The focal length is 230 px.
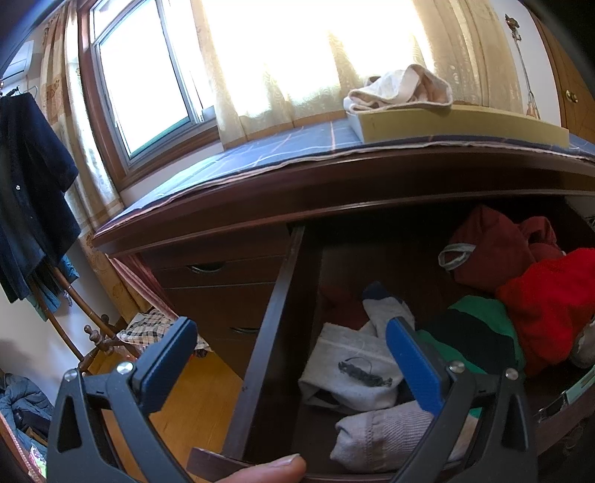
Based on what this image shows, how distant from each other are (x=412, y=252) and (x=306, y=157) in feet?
0.644

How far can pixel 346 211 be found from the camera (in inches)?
8.52

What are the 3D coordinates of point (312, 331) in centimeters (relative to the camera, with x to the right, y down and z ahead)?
(2.1, 7.7, 21.7)

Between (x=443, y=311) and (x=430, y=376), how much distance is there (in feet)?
0.564

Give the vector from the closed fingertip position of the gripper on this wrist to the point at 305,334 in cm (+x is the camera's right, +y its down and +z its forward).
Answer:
(1.2, 3.7, 6.5)

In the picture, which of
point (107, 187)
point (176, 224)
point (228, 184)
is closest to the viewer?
point (228, 184)

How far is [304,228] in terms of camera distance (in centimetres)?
24.0

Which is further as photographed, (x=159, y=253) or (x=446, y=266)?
(x=159, y=253)

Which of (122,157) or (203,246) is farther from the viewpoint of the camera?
(122,157)

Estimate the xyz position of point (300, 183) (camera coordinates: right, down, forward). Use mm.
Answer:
(8, -63, 198)

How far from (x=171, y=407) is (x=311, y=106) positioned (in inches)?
51.27

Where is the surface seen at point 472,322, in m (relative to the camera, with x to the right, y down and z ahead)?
(0.156, 0.059, 0.143)

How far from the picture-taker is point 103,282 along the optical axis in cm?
100.1

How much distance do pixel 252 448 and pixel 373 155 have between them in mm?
221

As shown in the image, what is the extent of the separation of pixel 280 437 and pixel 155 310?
137.9 centimetres

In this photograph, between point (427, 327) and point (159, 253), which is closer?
point (427, 327)

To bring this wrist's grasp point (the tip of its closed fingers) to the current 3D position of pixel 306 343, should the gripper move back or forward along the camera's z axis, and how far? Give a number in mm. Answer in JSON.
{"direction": "forward", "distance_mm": 66}

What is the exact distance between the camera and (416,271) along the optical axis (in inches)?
9.90

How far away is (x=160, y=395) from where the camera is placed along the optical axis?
62 mm

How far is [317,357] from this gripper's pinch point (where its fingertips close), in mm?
56

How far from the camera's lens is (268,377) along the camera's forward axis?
118 mm

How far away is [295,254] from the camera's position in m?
0.208

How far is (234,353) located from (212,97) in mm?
816

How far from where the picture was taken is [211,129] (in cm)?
75.1

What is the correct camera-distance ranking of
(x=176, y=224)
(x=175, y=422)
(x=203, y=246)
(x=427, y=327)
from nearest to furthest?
1. (x=427, y=327)
2. (x=176, y=224)
3. (x=203, y=246)
4. (x=175, y=422)

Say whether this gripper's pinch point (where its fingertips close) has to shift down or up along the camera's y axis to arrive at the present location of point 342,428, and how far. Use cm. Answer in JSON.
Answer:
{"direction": "down", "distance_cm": 6.7}

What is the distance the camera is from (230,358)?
55.3 centimetres
